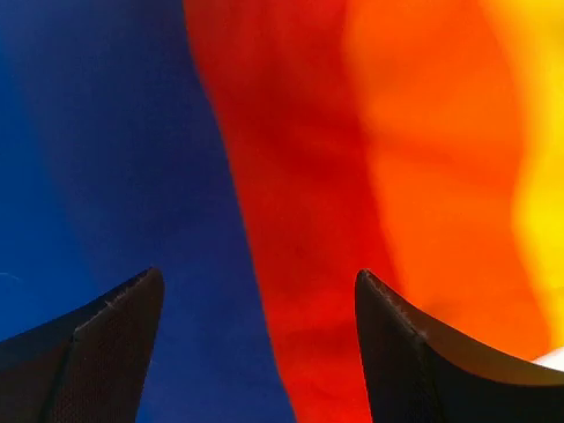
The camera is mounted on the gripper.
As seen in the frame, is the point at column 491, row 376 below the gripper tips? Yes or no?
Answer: Yes.
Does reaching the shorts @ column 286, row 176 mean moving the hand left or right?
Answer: Right.
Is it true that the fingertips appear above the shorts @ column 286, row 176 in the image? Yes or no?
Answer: No.
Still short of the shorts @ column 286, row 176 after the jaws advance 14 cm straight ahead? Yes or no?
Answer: No.
